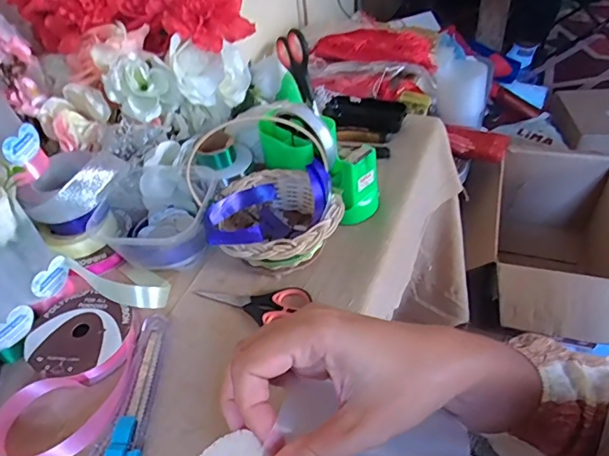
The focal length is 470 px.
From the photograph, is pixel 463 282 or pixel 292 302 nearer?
pixel 292 302

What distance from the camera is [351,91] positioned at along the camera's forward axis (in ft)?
3.321

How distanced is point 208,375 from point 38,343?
16.2 cm

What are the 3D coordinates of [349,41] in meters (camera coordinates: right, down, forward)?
(0.101, -0.417, 1.064)

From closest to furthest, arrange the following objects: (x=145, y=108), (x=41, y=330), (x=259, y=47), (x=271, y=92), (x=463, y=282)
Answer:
(x=41, y=330)
(x=145, y=108)
(x=271, y=92)
(x=463, y=282)
(x=259, y=47)

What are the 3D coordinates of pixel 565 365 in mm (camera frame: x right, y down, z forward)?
(181, 96, 316)

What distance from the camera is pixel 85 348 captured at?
41.5 cm

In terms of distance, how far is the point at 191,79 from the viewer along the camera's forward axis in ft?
1.759

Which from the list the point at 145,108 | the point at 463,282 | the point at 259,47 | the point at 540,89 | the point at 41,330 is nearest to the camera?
the point at 41,330

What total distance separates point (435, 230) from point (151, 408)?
49.0 cm

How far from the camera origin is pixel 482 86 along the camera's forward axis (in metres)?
0.930

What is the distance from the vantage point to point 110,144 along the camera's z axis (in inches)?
21.21

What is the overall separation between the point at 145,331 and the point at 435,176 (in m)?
0.400

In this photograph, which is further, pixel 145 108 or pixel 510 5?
pixel 510 5

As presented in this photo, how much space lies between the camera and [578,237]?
1070 mm

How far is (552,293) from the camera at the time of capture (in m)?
0.751

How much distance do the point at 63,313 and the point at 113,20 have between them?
31.6 centimetres

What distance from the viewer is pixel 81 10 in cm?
51.9

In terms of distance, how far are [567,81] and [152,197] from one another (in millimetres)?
1683

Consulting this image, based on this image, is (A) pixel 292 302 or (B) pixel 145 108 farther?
(B) pixel 145 108

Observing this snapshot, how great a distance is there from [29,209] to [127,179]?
0.098 meters

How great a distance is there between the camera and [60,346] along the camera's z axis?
420mm

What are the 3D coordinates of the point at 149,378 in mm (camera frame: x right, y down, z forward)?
(-133, 131, 403)
